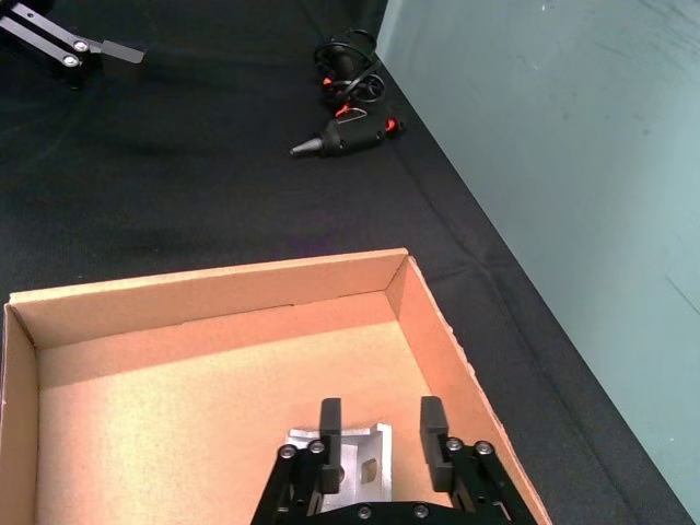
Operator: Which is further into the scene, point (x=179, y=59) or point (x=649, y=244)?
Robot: I think point (x=649, y=244).
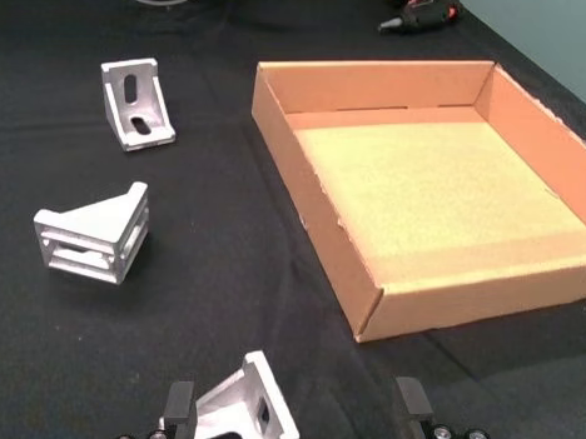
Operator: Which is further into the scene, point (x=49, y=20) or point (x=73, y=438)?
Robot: I think point (x=49, y=20).
